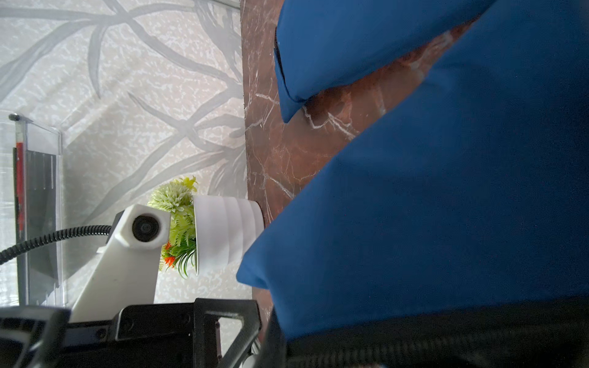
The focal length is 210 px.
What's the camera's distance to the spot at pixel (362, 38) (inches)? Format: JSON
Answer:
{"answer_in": 6}
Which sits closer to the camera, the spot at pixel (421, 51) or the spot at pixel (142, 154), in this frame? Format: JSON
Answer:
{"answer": "spot at pixel (421, 51)"}
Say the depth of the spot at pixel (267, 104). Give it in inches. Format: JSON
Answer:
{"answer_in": 14}
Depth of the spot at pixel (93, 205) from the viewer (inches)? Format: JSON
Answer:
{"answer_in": 16}
